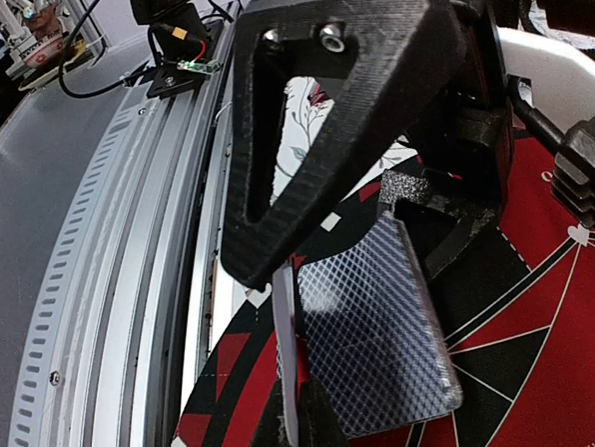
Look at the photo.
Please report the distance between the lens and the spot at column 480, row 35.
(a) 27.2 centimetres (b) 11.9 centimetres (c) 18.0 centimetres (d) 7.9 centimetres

d

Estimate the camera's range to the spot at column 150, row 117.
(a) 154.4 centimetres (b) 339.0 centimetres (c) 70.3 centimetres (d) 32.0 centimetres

d

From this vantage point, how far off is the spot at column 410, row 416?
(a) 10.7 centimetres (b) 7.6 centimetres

a

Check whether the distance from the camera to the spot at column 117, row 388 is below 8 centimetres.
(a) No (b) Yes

a

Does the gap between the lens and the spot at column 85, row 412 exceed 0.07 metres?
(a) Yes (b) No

a

